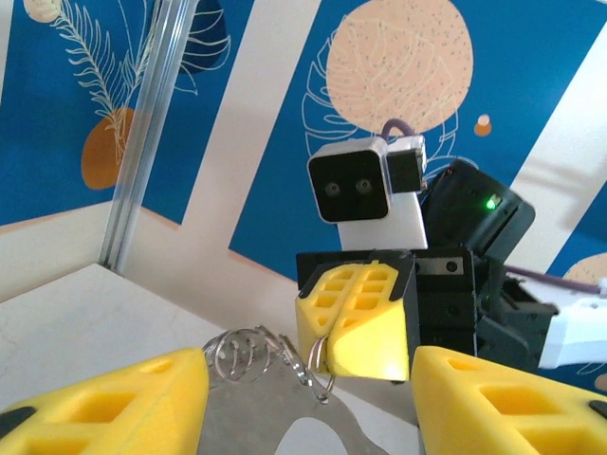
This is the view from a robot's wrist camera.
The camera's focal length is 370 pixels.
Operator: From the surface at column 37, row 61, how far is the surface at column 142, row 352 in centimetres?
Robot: 43.6
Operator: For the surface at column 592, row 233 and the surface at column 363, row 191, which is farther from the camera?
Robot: surface at column 592, row 233
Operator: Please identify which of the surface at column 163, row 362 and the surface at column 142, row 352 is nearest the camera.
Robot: surface at column 163, row 362
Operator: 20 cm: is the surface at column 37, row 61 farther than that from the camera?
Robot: Yes
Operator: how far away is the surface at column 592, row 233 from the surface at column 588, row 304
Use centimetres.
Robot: 40.1
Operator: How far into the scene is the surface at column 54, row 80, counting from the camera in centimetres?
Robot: 50.8
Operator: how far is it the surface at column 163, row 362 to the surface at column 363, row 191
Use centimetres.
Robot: 14.4
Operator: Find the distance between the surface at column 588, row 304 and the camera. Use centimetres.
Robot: 29.4
